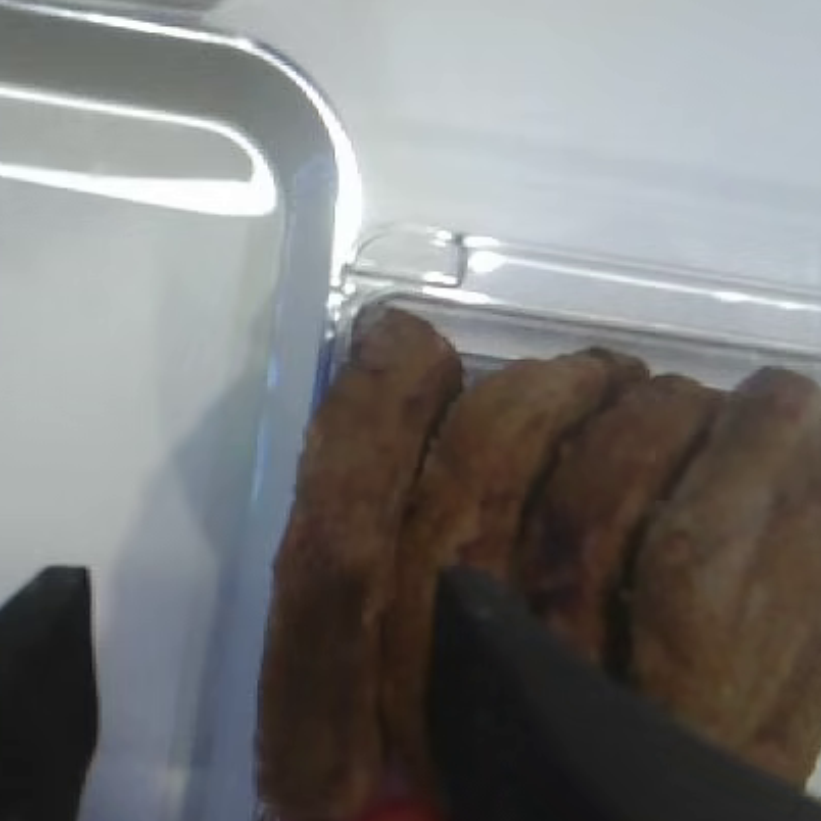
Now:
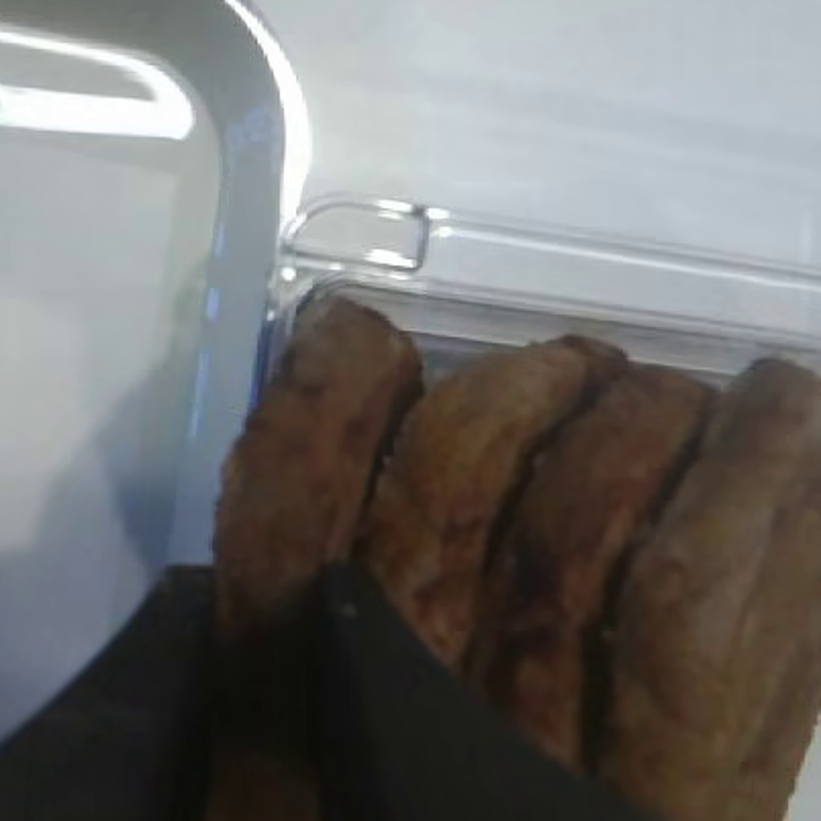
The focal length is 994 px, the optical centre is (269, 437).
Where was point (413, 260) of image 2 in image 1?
[454, 278]
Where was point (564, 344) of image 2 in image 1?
[589, 354]
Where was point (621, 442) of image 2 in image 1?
[634, 431]
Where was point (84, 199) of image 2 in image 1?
[165, 239]
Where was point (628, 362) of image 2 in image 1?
[647, 370]
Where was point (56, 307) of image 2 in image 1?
[141, 332]
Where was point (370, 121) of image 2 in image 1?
[411, 168]
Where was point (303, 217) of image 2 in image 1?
[360, 244]
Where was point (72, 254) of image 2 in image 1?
[155, 286]
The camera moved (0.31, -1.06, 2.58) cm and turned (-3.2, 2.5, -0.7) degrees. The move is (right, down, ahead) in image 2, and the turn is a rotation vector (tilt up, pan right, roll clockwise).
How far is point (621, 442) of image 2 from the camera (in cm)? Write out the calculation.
Same point in image 1: (634, 431)
Lens distortion: small
With the camera's turn undone = (634, 431) rotated by (3.2, -2.5, 0.7) degrees = (586, 380)
Disparity in y = 380 - 442 = -62 px
Pixels from centre = 380 - 437 = -57 px
Depth = (focal length * move down - pixels from centre * move ahead) / disparity = (994 * (-1.06) - (-57) * 2.58) / (-62) = (-1053.64 - (-147.06)) / (-62) = -906.58 / (-62) = 14.6 cm
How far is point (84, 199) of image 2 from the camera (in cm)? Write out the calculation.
Same point in image 1: (165, 239)
Lens distortion: small
With the camera's turn undone = (165, 239) rotated by (3.2, -2.5, 0.7) degrees = (122, 178)
Disparity in x = 122 - 84 = 38 px
Pixels from centre = 122 - 269 = -147 px
Depth = (focal length * move right - pixels from centre * move ahead) / disparity = (994 * 0.31 - (-147) * 2.58) / 38 = (308.14 - (-379.26)) / 38 = 687.4 / 38 = 18.1 cm
